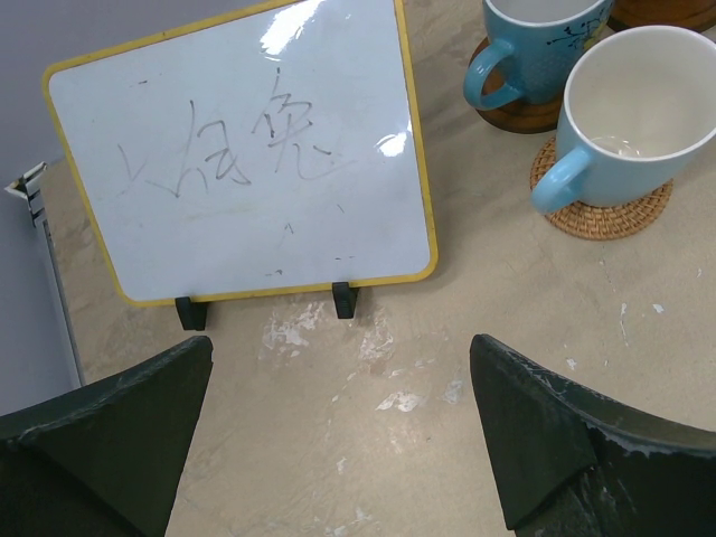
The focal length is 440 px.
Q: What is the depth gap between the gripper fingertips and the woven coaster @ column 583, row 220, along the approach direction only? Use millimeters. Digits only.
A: 170
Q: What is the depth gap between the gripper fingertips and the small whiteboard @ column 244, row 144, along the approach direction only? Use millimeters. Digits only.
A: 215
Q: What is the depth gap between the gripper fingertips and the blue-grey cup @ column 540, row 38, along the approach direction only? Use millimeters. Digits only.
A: 213
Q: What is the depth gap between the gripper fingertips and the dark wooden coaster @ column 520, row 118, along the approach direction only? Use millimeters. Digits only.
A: 253
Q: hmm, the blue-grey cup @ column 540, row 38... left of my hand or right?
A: right
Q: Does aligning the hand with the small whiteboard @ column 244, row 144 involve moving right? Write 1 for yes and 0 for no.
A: 0
